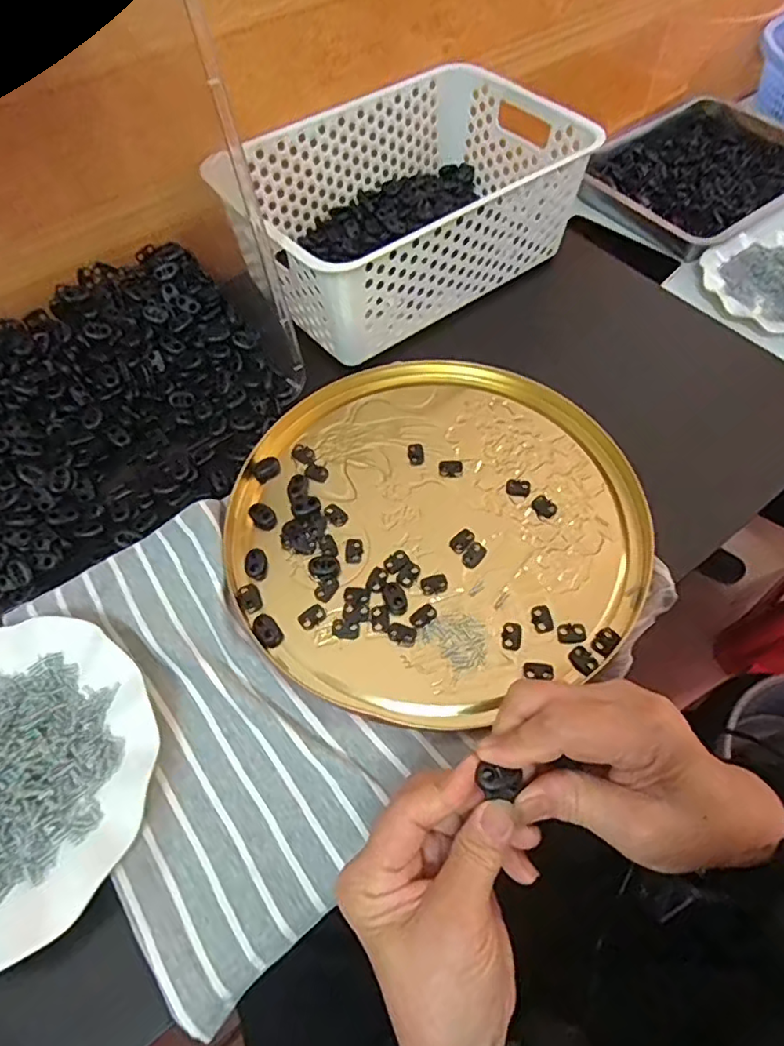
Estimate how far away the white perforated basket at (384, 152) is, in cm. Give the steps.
Edges: (274, 263), (605, 136)
Real span ≈ 32.9 cm
Span in pixels = √((605 - 274)² + (263 - 136)²) = 355 px
Focal length ≈ 590 px
Depth = focal length · real span / span in pixels = 590 · 32.9 / 355 = 54.7 cm
